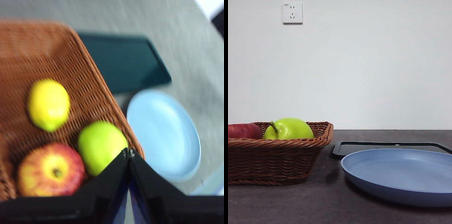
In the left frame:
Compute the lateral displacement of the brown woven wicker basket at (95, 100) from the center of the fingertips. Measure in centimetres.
Left 5.8 centimetres
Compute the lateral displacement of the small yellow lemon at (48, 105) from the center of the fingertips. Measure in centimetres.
Left 10.9 centimetres
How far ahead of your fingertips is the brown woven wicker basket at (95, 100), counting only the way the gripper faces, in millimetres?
233 millimetres
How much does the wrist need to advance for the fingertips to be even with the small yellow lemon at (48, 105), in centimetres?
15.9 centimetres
